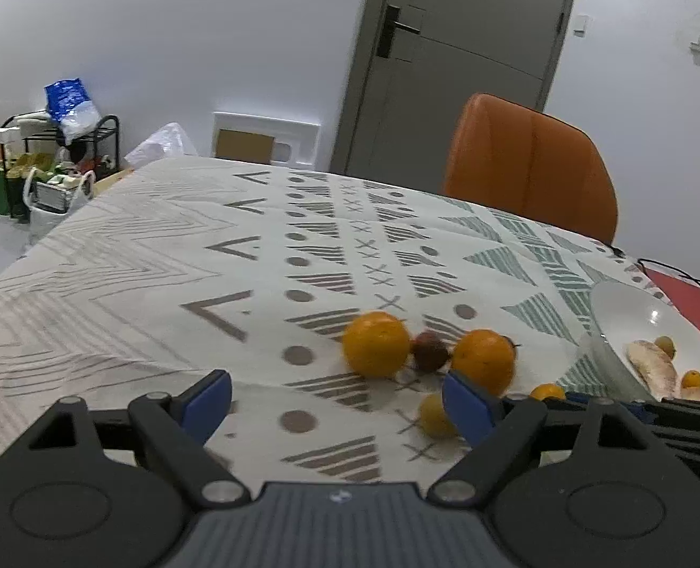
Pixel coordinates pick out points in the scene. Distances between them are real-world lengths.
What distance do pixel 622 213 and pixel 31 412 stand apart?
1.469 meters

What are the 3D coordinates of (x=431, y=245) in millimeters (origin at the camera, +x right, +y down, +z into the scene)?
(81, -38, 387)

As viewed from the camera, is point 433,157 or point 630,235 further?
point 433,157

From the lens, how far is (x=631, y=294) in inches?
13.42

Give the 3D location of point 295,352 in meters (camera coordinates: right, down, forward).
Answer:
(-0.032, 0.041, 0.234)

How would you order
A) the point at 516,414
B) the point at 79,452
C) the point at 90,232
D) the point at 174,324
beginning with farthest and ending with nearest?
the point at 90,232, the point at 174,324, the point at 516,414, the point at 79,452

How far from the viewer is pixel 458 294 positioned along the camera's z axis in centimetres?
31.2

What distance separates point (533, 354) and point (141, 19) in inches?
73.14

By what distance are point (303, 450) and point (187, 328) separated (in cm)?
10.2

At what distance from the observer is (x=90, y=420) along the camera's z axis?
0.074 m

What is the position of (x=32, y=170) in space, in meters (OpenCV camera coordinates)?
(-1.328, -0.475, 1.215)

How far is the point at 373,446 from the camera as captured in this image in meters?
0.191

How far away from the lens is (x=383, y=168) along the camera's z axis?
5.647 feet

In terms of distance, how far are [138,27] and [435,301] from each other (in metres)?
1.781

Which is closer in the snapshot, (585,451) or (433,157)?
(585,451)

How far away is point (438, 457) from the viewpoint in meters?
0.192

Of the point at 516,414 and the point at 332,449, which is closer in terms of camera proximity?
the point at 516,414

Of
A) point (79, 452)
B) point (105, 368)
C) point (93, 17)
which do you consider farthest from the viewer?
point (93, 17)

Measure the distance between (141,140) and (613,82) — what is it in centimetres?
200.3

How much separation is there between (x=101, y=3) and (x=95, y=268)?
1.790 metres

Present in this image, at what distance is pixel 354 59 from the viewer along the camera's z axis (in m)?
1.451

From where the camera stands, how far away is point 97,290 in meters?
0.229

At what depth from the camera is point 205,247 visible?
303mm
